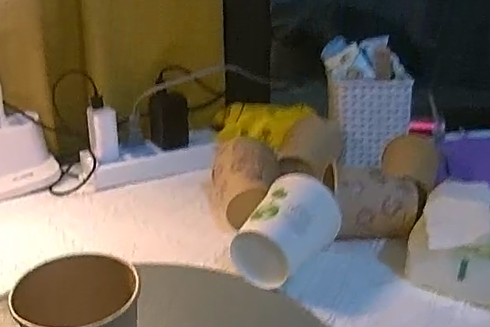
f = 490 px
Operator: Going sideways from the left border of the picture to the white desk lamp at (x=13, y=157), would the path cross the white cup at (x=295, y=221)'s horizontal position?
Robot: no
Operator: Suppose the white desk lamp at (x=13, y=157) gets carried past the white cup at (x=295, y=221) to its far side. Would it go left or right across the image?
Robot: right
Operator: Treated as a south-up map, would the white desk lamp at (x=13, y=157) lie to the south of the white cup at (x=295, y=221)?
Robot: yes
Operator: If the picture loses rows of pixels from its top, does the white cup at (x=295, y=221) outlast the white desk lamp at (x=13, y=157)?
Robot: yes
